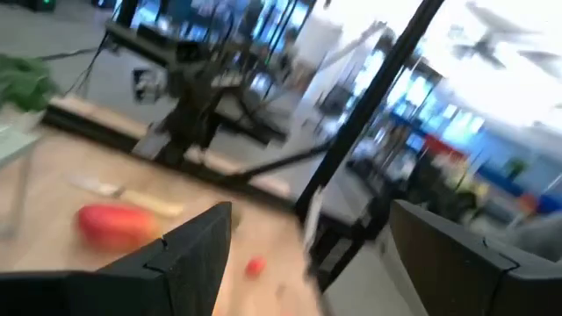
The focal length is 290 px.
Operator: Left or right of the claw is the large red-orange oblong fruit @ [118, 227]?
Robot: left
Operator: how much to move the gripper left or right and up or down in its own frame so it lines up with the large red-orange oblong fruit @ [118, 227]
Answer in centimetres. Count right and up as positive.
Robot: [-24.7, -17.3]
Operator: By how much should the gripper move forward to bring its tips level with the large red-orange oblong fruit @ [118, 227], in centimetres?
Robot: 24.9
